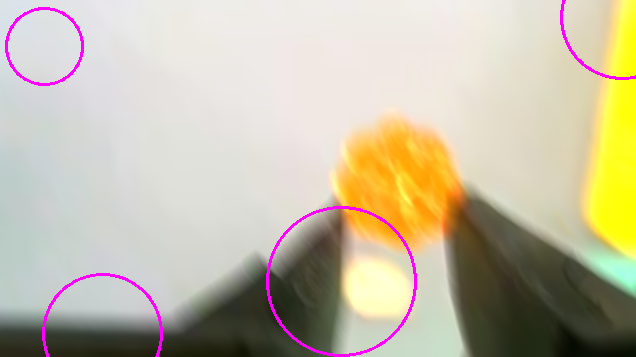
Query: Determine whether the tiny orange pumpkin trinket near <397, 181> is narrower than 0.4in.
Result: No
